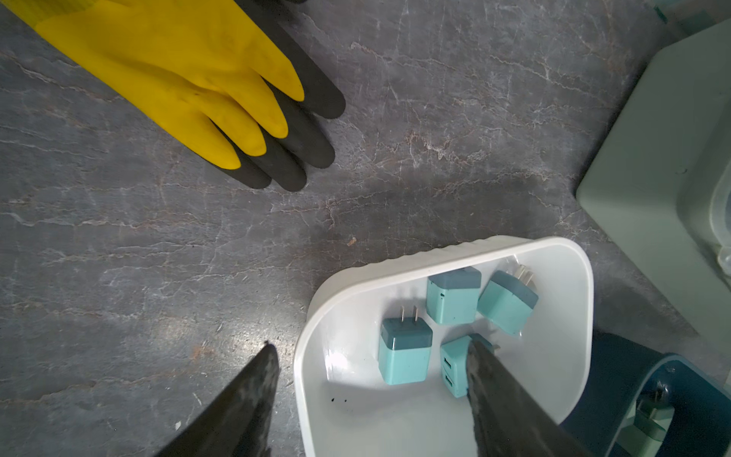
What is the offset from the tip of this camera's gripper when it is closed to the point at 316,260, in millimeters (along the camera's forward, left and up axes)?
(116, 43, 22)

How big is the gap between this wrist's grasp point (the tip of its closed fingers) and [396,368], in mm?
140

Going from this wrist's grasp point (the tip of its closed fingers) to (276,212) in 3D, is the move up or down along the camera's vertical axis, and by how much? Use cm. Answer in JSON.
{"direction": "up", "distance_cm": 5.8}

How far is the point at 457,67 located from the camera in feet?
0.730

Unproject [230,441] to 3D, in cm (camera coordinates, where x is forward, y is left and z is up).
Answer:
(6.7, 3.7, -5.4)

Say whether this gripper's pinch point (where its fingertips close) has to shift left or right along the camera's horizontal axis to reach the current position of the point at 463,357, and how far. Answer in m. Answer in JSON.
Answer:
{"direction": "right", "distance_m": 0.087}

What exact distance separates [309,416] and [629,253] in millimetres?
371

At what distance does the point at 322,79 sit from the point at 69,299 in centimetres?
21.7

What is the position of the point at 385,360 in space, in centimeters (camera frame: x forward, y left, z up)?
(22.0, -1.4, -11.0)

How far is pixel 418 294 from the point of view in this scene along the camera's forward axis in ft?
0.790

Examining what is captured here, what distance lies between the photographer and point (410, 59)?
0.210 m

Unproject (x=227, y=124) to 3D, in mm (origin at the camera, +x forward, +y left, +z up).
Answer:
(158, 87, 57)

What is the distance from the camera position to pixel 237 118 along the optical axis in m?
0.159

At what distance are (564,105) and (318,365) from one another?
13.15 inches

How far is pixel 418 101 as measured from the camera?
0.712 feet

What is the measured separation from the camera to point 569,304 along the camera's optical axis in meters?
0.230

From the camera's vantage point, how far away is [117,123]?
16.4 cm

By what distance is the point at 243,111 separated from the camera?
0.163m

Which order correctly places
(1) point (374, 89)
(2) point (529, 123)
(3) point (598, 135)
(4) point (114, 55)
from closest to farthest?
(4) point (114, 55), (1) point (374, 89), (2) point (529, 123), (3) point (598, 135)

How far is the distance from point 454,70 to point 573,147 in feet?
0.519

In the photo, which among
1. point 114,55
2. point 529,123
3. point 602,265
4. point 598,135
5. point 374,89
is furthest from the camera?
point 602,265

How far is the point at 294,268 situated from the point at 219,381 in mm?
102

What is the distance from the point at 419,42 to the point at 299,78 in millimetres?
112

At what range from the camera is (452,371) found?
0.239 meters

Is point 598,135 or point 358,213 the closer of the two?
point 358,213

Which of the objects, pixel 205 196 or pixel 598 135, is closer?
pixel 205 196

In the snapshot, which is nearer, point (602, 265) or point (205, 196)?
point (205, 196)
